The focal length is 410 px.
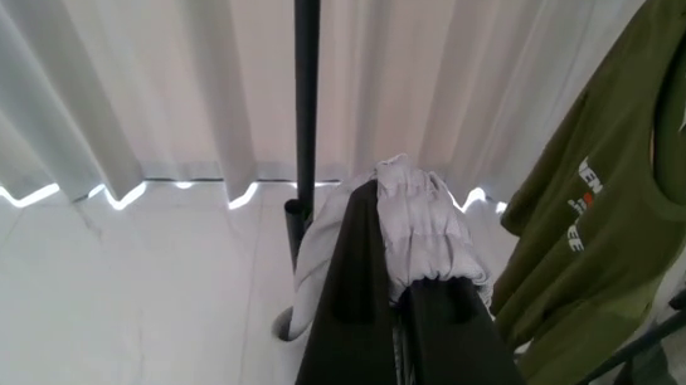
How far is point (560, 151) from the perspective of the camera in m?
0.54

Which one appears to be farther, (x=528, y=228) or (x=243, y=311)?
(x=243, y=311)

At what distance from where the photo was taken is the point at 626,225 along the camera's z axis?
402 mm

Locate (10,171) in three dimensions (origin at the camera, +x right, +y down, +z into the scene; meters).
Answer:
(-1.080, -0.067, 1.342)

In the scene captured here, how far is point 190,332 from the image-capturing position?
112.7 centimetres

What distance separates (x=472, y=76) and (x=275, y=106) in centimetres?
58.6

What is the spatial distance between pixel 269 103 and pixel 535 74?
0.77 m

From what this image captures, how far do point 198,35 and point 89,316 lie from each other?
32.40 inches

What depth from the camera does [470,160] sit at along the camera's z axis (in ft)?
4.64

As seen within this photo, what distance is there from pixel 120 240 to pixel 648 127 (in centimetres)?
137.1

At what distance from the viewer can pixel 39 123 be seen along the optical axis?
1222 millimetres

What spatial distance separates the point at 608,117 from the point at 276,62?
34.08 inches

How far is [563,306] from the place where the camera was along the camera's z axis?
491 mm

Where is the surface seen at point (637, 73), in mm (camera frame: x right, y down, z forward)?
(288, -117, 401)

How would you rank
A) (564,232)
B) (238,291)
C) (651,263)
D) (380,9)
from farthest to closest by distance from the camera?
(238,291)
(380,9)
(564,232)
(651,263)

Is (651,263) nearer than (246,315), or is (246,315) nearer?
(651,263)

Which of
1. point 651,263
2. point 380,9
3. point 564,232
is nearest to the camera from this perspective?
point 651,263

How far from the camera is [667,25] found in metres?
0.36

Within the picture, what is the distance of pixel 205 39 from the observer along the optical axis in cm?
105.4

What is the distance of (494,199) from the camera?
5.047 ft

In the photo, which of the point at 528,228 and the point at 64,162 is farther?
the point at 64,162

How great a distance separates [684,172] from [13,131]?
5.159 ft

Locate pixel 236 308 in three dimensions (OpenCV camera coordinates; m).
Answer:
(-0.311, 0.339, 1.180)
